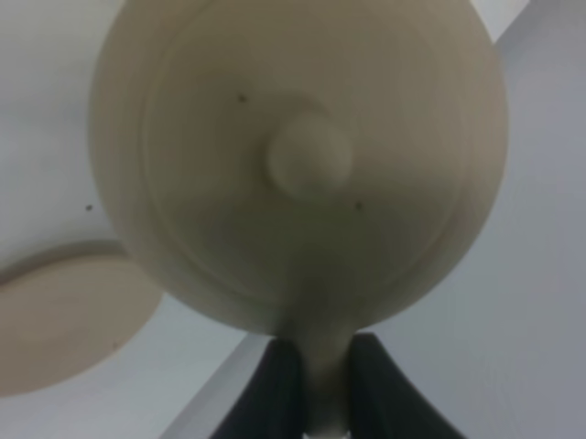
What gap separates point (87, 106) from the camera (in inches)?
7.76

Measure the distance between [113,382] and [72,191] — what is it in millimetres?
192

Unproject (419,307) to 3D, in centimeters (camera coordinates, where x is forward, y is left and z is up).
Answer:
(43.8, -9.8, -6.9)

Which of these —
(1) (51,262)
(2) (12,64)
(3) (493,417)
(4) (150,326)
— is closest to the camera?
(2) (12,64)

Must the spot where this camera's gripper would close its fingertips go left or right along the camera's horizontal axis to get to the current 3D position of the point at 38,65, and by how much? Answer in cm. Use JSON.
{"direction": "left", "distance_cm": 8.4}

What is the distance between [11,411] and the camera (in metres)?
0.322

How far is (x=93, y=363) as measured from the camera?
329 millimetres

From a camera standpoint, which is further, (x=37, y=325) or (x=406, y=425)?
(x=37, y=325)

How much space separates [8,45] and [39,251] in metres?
0.099

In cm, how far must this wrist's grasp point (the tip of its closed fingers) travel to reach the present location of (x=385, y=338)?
34.8

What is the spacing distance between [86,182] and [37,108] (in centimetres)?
4.4

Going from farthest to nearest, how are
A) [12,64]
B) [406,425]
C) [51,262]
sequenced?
[51,262] → [12,64] → [406,425]

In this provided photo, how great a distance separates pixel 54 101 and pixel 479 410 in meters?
0.359

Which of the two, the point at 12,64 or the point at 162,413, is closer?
the point at 12,64

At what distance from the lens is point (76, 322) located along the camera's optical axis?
288 mm

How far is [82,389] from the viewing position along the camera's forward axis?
354mm

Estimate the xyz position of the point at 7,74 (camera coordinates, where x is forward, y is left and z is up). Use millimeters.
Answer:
(176, 90, 46)

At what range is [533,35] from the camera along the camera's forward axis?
37.0 cm

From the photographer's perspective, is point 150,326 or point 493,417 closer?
point 150,326

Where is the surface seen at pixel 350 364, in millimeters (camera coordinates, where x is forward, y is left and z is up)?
(105, -10, -27)

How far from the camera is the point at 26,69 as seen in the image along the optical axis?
17.8 centimetres

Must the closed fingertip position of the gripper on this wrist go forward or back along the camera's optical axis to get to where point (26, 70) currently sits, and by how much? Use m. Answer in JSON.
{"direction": "forward", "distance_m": 0.058}

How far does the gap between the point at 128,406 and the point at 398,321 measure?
21.7 centimetres

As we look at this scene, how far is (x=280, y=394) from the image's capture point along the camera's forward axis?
9.2 cm

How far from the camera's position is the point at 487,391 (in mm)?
410

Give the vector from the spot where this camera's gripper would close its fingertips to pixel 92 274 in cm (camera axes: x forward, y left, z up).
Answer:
(14.5, 9.8, 0.4)

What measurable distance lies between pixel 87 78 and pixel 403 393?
157 mm
